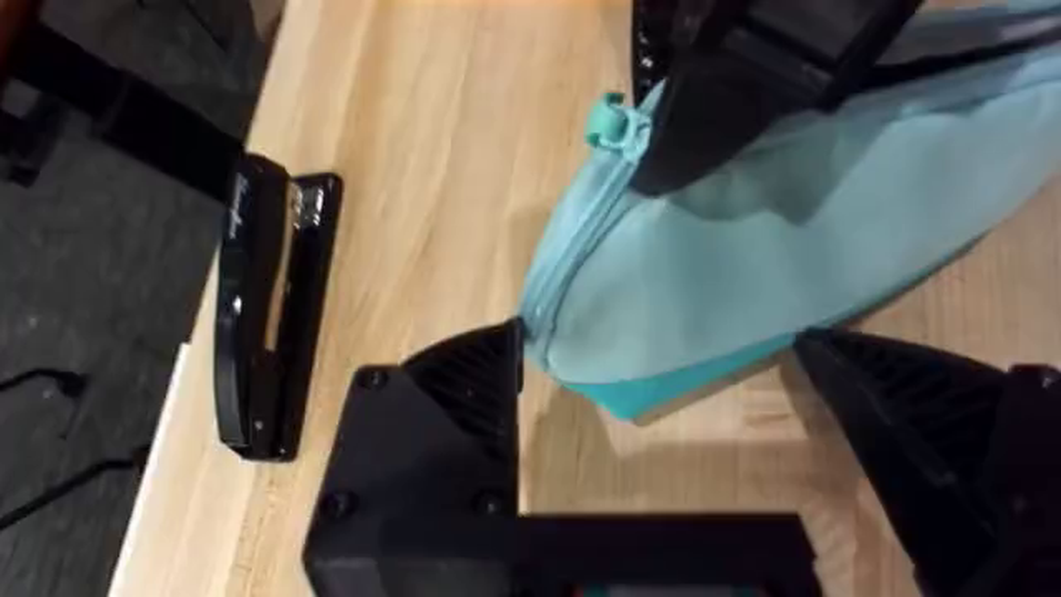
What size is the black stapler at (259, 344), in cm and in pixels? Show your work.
Real size ≈ 16.9 cm
Edges: (240, 455), (289, 174)
Apparent size = √((289 - 240)² + (455 - 174)²) = 285 px
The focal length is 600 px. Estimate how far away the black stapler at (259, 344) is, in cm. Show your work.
Depth = focal length · real size / apparent size = 600 · 16.9 / 285 = 35.6 cm
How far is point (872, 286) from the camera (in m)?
0.224
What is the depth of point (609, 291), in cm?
20.4
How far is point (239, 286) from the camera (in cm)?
34.1
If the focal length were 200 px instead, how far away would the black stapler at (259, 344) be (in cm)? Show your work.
Depth = focal length · real size / apparent size = 200 · 16.9 / 285 = 11.9 cm
